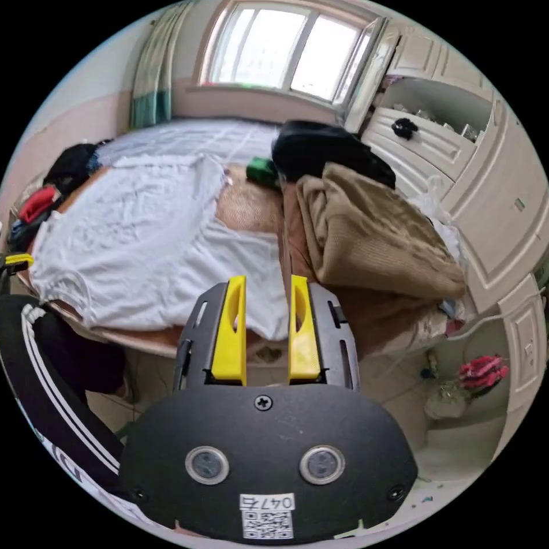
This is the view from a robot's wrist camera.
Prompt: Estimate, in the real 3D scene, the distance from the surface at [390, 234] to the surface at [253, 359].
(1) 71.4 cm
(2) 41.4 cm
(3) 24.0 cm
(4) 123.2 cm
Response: 2

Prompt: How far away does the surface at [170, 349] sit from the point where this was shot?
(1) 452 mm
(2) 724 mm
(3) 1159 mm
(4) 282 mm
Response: 4

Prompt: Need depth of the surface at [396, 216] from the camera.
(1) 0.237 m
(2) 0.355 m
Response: 2

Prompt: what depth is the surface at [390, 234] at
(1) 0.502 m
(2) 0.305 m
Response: 2

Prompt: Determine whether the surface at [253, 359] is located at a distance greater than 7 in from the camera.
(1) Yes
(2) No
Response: 1

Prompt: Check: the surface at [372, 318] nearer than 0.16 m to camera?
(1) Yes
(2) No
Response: 2

